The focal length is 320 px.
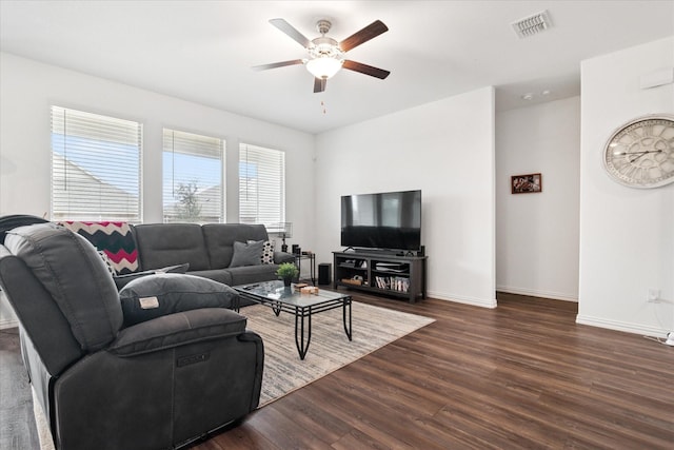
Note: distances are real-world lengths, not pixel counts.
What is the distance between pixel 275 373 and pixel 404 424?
99 cm

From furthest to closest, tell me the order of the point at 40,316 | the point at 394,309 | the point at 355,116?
the point at 355,116 → the point at 394,309 → the point at 40,316

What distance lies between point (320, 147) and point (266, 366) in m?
4.69

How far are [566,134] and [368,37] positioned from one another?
355 centimetres

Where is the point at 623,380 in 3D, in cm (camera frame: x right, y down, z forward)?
(195, 106, 218)

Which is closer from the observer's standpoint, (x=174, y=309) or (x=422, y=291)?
(x=174, y=309)

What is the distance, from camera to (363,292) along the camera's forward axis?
502 centimetres

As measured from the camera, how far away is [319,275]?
5.63m

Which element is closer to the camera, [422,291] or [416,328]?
[416,328]

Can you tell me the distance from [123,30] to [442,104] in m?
3.81

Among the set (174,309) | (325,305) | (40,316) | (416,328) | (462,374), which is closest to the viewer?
(40,316)

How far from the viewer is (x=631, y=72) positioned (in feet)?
10.4

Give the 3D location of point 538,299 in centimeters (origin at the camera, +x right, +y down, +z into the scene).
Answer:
(283, 105, 450)

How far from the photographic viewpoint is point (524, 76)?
3770 mm

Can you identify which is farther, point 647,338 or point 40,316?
point 647,338

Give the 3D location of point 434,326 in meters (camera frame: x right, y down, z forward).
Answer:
(1.03, 1.06, 3.38)

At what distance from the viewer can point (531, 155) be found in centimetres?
475

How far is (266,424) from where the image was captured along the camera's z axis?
172 cm

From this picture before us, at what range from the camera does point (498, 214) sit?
5086 mm

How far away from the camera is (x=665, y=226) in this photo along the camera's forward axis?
3.00 meters

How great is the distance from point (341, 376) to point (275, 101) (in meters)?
3.77

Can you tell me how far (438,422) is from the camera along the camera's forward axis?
1.75m

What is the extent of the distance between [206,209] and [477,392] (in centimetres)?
422
